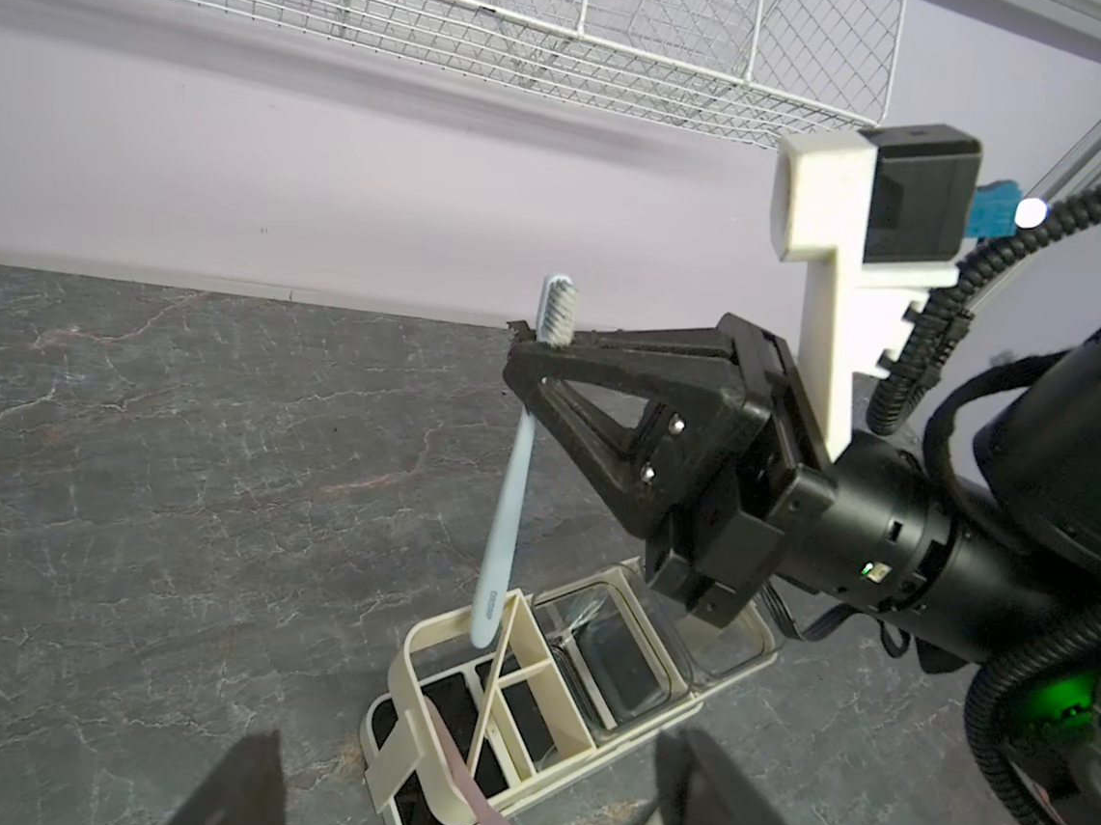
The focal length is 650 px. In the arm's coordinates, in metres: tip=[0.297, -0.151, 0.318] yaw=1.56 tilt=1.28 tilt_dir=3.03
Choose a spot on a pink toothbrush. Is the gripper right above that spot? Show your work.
Pink toothbrush: pixel (469, 785)
Where the gripper would land: below the picture
Gap right in the picture ≈ 0.061 m
Gap up in the picture ≈ 0.054 m
Picture right, in the arm's axes = (cos(yaw), sin(yaw)) = (cos(1.56), sin(1.56)) = (0.011, 1.000)
Picture up, in the arm's axes = (-sin(yaw), cos(yaw)) = (-1.000, 0.011)
Move = gap right × picture right + gap up × picture up = 0.061 × (0.011, 1.000) + 0.054 × (-1.000, 0.011) = (-0.053, 0.062) m
New position = tip + move = (0.297, -0.151) + (-0.053, 0.062) = (0.244, -0.089) m
Length of the move = √((-0.053)² + 0.062²) = 0.082 m
Lined up (within 0.02 m)? 0.082 ≥ 0.02, so no
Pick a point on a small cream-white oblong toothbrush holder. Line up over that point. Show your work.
Small cream-white oblong toothbrush holder: pixel (406, 665)
Where the gripper would land: below the picture
Gap right in the picture ≈ 0.034 m
Gap up in the picture ≈ 0.101 m
Picture right, in the arm's axes = (cos(yaw), sin(yaw)) = (cos(1.56), sin(1.56)) = (0.011, 1.000)
Picture up, in the arm's axes = (-sin(yaw), cos(yaw)) = (-1.000, 0.011)
Move = gap right × picture right + gap up × picture up = 0.034 × (0.011, 1.000) + 0.101 × (-1.000, 0.011) = (-0.101, 0.035) m
New position = tip + move = (0.297, -0.151) + (-0.101, 0.035) = (0.196, -0.116) m
Length of the move = √((-0.101)² + 0.035²) = 0.107 m
Lined up before the move (within 0.02 m)? 0.107 ≥ 0.02, so no
